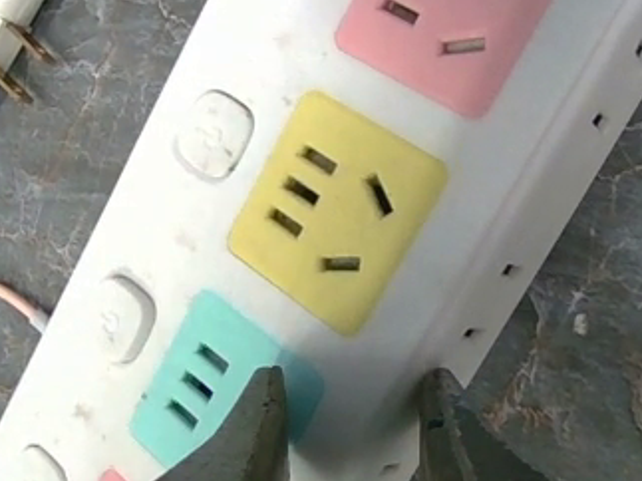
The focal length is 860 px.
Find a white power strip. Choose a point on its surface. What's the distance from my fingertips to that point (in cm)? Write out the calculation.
Where the fingertips would meet: pixel (362, 386), depth ≈ 15.0 cm
White power strip: pixel (497, 237), depth ≈ 13.8 cm
Forward = object depth − fingertip depth = 13.8 − 15.0 = -1.2 cm
Right of the fingertips ≈ 2.2 cm
Down from the fingertips ≈ -2.5 cm
Distance = √(forward² + right² + down²) = √((-1.2)² + 2.2² + (-2.5)²) = 3.5 cm
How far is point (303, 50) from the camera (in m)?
0.15
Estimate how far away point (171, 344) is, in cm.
16.5
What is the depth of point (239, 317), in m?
0.16
